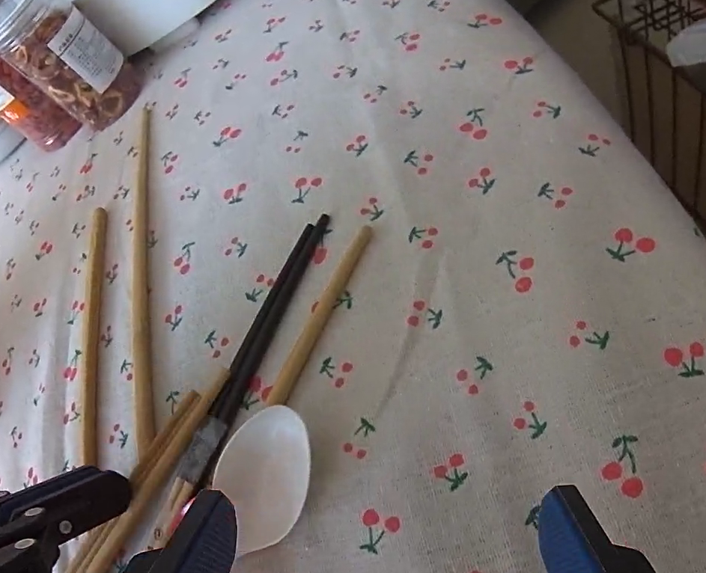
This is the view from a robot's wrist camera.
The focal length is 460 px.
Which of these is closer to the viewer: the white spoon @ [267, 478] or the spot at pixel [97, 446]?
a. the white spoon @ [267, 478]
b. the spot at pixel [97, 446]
a
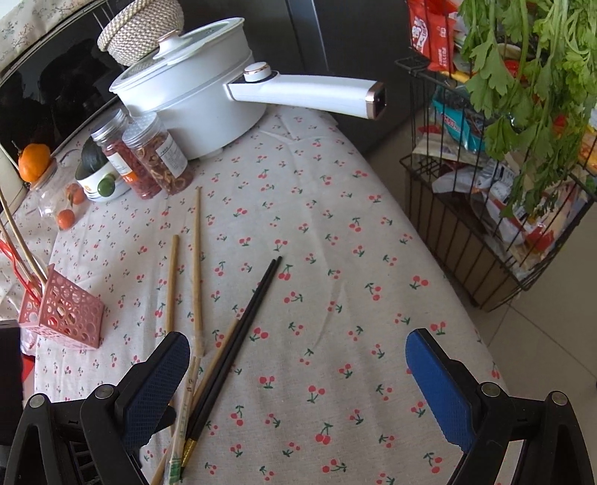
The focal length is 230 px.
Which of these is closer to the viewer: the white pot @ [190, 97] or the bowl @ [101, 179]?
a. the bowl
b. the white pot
b
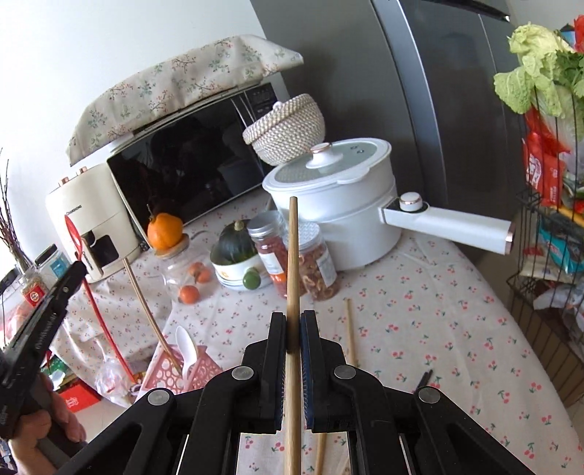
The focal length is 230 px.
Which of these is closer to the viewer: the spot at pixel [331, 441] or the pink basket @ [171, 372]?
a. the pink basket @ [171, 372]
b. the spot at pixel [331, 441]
b
